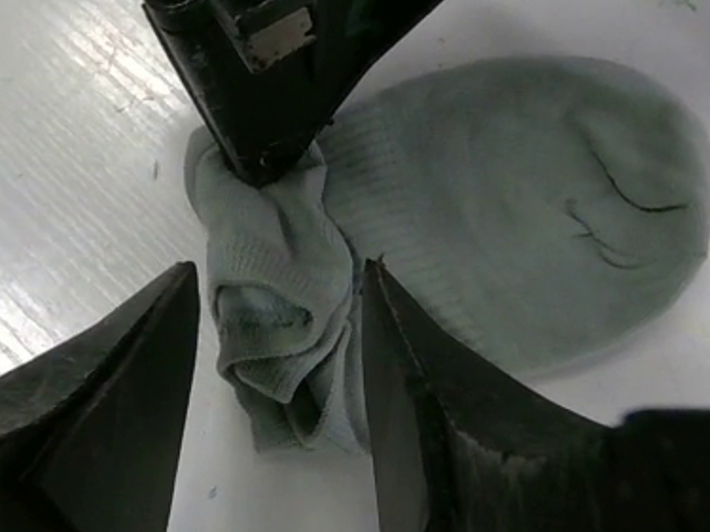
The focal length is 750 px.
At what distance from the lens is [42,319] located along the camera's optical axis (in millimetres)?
180

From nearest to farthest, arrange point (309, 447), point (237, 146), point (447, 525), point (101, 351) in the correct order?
1. point (447, 525)
2. point (101, 351)
3. point (237, 146)
4. point (309, 447)

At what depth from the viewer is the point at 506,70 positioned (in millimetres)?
192

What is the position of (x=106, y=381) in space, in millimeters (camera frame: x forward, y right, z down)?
(89, -30, 14)

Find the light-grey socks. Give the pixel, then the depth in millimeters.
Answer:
(515, 199), 186 millimeters

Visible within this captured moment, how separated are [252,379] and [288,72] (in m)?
0.066

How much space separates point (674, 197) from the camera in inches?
7.19

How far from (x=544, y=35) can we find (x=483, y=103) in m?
0.035

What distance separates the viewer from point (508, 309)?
0.597 ft

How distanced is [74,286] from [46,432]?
0.118m

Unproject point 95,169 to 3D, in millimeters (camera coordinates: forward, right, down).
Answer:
(188, -67, -25)

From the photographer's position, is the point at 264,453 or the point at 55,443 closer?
the point at 55,443

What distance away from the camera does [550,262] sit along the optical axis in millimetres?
185

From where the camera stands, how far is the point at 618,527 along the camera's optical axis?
0.128 ft

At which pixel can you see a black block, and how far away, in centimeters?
(271, 148), 16.4 centimeters

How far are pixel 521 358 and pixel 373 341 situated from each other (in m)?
0.061

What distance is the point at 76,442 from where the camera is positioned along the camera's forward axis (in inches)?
3.02

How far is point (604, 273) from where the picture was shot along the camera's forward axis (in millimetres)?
185

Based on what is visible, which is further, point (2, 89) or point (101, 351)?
point (2, 89)
